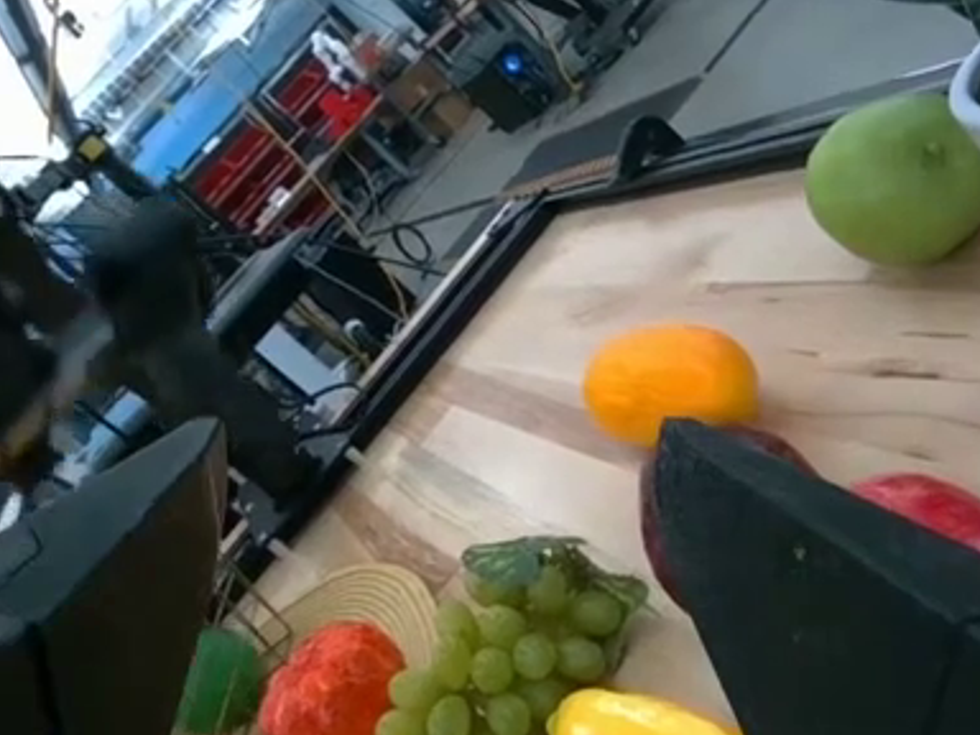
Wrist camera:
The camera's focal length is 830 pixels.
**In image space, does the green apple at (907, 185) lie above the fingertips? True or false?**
True.

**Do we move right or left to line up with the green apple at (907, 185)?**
For the green apple at (907, 185), it's right.

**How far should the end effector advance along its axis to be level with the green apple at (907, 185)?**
Around 9.4 inches to go.

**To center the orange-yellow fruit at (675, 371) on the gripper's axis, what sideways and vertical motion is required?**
It's 5.0 inches right and 3.9 inches down in the gripper's frame.

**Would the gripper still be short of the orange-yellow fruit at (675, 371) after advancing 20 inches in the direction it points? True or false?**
false

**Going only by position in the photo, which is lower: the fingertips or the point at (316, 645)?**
In the photo, the point at (316, 645) appears lower than the fingertips.

